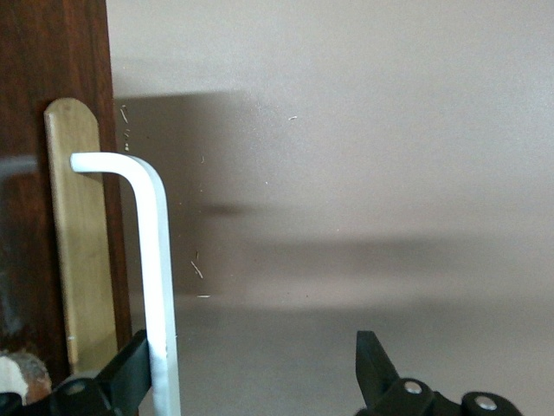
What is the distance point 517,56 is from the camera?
9.66 inches

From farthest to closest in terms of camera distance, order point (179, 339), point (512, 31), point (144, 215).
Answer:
1. point (179, 339)
2. point (512, 31)
3. point (144, 215)

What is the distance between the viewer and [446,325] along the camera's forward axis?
0.28m

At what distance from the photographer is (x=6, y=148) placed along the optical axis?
4.77 inches

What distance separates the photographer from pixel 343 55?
0.26 metres

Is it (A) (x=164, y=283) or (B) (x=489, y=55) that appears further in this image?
(B) (x=489, y=55)

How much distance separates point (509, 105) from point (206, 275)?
0.27 meters

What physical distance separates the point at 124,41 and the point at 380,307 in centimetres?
30.1

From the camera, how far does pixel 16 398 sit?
102mm

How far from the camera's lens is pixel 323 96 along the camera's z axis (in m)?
0.26

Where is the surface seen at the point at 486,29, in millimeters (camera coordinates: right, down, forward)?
(152, -134, 245)

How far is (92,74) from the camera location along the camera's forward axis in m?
0.16

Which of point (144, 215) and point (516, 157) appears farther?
point (516, 157)

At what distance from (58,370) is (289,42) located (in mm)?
251

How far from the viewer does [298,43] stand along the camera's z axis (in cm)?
25.7

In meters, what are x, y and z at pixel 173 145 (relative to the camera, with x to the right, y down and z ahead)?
(-0.087, -0.055, 0.274)

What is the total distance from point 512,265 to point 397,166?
0.398 feet
